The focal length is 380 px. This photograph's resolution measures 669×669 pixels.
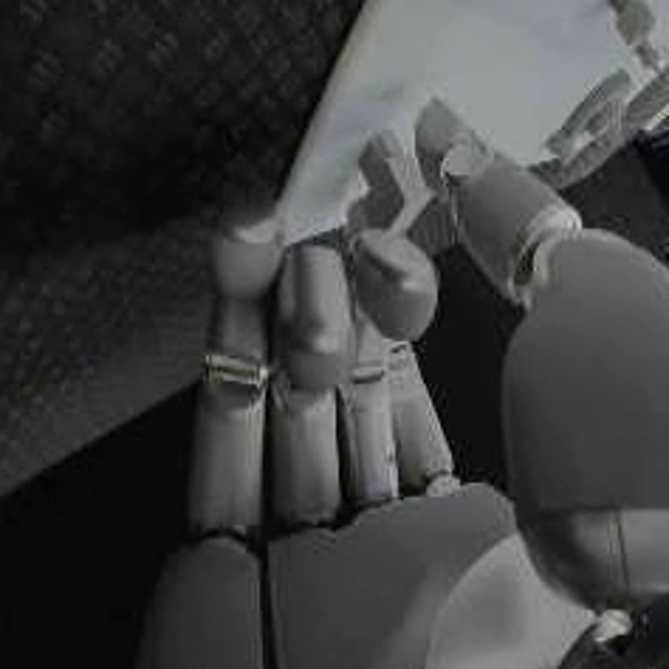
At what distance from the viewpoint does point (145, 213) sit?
0.106 metres

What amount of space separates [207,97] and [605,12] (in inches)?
5.13

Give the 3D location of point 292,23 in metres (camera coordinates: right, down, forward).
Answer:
(-0.013, -0.056, 0.077)

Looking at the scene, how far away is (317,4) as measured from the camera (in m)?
0.075

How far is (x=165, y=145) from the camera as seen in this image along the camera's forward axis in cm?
9.0

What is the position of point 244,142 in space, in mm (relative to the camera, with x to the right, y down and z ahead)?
(-28, -42, 104)

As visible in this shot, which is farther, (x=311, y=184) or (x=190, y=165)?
(x=311, y=184)

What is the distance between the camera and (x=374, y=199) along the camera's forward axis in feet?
0.411

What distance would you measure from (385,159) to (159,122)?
7.1 centimetres

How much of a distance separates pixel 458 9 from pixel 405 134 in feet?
0.164

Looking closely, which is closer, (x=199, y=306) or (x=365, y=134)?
(x=365, y=134)

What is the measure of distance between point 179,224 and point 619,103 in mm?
280

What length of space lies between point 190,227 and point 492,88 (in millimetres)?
123

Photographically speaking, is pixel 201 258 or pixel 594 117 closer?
pixel 201 258

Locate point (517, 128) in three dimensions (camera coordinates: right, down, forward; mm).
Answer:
(104, -98, 189)

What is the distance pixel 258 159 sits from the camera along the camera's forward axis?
0.369ft

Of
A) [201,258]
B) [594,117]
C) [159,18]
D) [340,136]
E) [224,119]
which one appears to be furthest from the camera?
[594,117]

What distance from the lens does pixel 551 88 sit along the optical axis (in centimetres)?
16.0

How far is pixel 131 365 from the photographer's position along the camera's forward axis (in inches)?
7.01

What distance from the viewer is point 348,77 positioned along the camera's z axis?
0.302ft

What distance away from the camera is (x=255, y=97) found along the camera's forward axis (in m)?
0.091

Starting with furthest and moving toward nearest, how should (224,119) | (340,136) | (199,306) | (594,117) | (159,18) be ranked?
(594,117) → (199,306) → (340,136) → (224,119) → (159,18)
